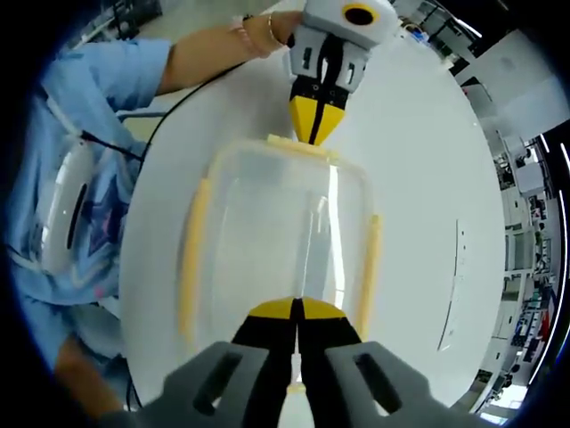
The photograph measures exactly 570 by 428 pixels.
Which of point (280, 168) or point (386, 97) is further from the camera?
point (386, 97)

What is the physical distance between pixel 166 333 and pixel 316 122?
28.4 cm

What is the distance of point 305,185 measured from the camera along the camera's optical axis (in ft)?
0.74

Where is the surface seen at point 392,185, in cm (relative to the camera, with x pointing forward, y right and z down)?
(26.3, 15.0, -4.7)

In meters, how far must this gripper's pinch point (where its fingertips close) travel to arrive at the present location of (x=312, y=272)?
0.08

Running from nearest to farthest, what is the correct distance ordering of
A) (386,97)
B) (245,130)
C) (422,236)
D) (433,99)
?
(245,130)
(422,236)
(386,97)
(433,99)

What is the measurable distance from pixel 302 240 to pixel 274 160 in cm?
10.2

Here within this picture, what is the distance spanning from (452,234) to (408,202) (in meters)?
0.16

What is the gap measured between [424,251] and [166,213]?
1.248ft

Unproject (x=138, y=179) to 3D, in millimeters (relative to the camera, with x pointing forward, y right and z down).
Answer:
(175, -202, -47)

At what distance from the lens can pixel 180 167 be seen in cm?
19.2

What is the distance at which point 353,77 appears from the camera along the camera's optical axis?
0.14 metres

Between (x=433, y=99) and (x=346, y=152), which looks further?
(x=433, y=99)

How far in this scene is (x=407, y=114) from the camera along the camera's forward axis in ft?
1.05

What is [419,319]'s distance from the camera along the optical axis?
23.7 cm

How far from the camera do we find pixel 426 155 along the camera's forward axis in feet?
1.01

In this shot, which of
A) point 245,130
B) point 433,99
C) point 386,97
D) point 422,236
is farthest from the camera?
point 433,99

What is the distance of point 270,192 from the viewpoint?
0.21 meters

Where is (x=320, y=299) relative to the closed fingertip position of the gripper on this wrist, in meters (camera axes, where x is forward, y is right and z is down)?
(0.079, 0.018, 0.043)

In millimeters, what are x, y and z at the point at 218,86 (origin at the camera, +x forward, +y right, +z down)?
(223, -120, -202)

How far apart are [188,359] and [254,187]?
23.5 centimetres

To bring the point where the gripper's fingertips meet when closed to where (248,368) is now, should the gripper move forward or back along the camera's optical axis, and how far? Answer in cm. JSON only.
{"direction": "back", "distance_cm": 8.2}

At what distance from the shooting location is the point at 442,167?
1.049ft

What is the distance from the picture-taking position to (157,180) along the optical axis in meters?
0.18

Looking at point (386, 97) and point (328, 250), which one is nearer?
point (328, 250)

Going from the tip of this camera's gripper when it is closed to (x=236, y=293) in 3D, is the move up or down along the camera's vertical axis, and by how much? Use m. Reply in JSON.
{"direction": "down", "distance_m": 0.029}

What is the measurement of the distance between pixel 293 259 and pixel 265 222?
5.2cm
